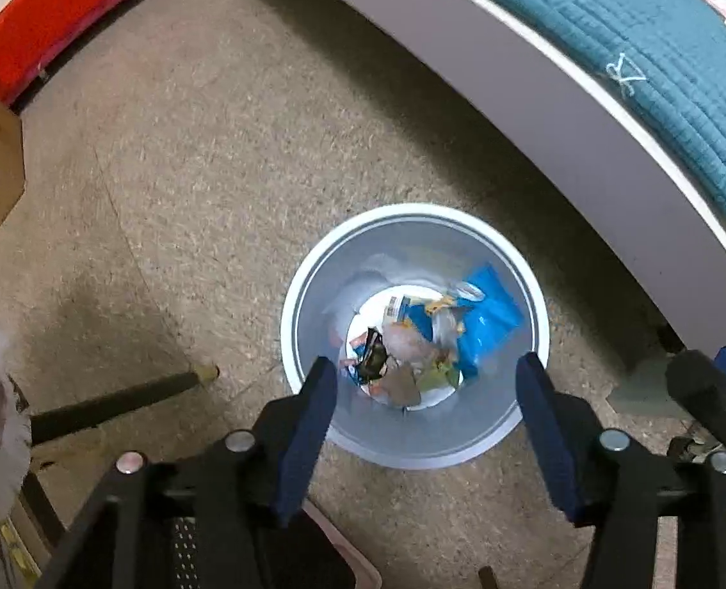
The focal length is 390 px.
Q1. Compute the depth of the spot at (504, 406) in camera coordinates.
A1. 35.1 cm

Q2. Tell me the distance from the camera to the spot at (150, 279).
A2. 65.9 cm

Q3. From where this photo was taken, how far away is the spot at (716, 21)?
A3. 19.8 cm

Q4. Tell me the distance from the viewpoint to the spot at (630, 467).
A4. 6.1 cm

